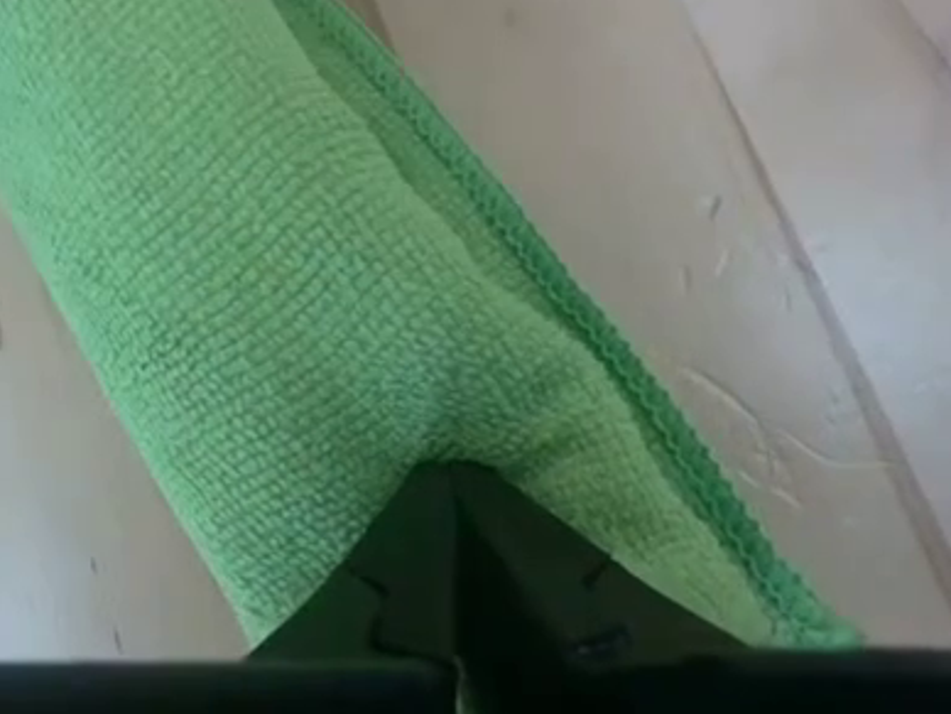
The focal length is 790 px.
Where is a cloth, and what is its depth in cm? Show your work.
Position in the image: (341, 327)
Edge pixels: (143, 452), (491, 180)
Size in pixels = √((491 - 143)² + (452 - 180)²) = 442 px
True size ≈ 6.5 cm
Distance = focal length × true size / size in pixels = 790 × 6.5 / 442 = 11.6 cm
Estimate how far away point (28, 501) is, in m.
0.142
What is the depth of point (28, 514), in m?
0.141
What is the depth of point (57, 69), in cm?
11.8
